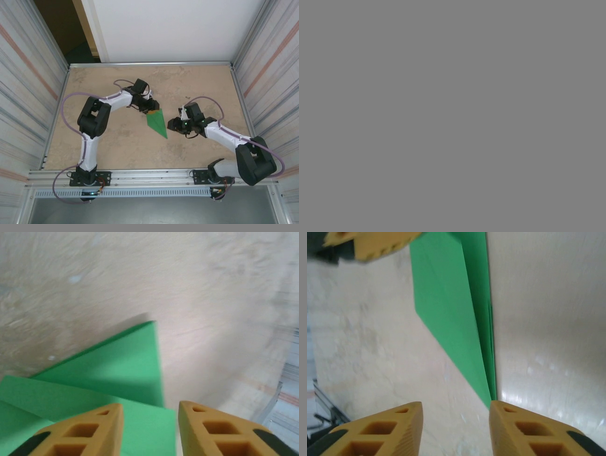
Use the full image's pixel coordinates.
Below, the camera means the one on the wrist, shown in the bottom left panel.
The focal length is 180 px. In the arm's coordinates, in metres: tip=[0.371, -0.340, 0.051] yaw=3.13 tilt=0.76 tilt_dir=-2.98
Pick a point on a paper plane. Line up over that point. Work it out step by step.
Paper plane: pixel (116, 372)
Going straight down, the gripper lands at: (121, 388)
Error right in the picture: about -0.002 m
Error up in the picture: about 0.011 m
Picture right, in the arm's axes = (cos(yaw), sin(yaw)) = (cos(3.13), sin(3.13)) = (-1.000, 0.012)
Picture up, in the arm's axes = (-sin(yaw), cos(yaw)) = (-0.012, -1.000)
Move = error right * picture right + error up * picture up = -0.002 * (-1.000, 0.012) + 0.011 * (-0.012, -1.000) = (0.002, -0.011) m
Target = tip + move = (0.371, -0.340) + (0.002, -0.011) = (0.373, -0.351) m
Length of the move = sqrt(0.002^2 + (-0.011)^2) = 0.011 m
Lined up already (within 0.02 m)? 0.011 < 0.02, so yes
